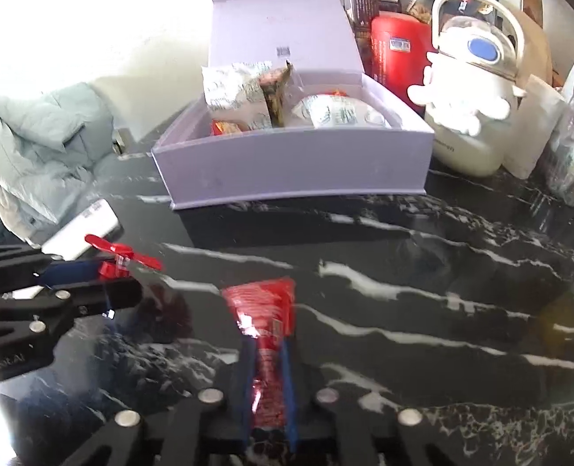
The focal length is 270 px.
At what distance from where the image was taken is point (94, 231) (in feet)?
0.69

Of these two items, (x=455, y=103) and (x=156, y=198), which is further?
(x=156, y=198)

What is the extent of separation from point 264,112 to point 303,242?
18.8cm

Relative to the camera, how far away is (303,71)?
33.5 cm

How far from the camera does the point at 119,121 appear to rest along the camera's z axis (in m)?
0.77

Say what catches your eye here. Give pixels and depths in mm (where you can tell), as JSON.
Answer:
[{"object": "toy fan", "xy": [121, 259], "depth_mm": 138}, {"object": "red canister", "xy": [394, 52]}, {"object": "white kettle-like bottle", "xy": [471, 96]}, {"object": "red ketchup sachet", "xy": [266, 320], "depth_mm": 126}, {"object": "box", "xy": [295, 175], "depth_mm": 209}, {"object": "pale green jacket", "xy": [40, 144]}]

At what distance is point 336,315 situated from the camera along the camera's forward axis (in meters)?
0.14

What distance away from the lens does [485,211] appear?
19.8cm

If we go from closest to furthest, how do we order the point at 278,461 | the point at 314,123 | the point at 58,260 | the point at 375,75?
the point at 278,461 → the point at 58,260 → the point at 314,123 → the point at 375,75

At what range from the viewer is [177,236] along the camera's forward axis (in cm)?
20.2

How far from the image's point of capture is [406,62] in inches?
12.18

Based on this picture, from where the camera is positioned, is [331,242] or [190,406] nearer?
[190,406]

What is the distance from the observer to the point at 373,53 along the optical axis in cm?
34.2

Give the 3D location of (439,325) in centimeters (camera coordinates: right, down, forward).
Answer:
(8.9, 5.0, 13.1)

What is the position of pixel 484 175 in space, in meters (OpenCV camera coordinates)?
(0.205, -0.068, 0.222)

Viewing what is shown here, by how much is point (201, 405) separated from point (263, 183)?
17.4 cm

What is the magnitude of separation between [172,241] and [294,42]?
1.133 ft
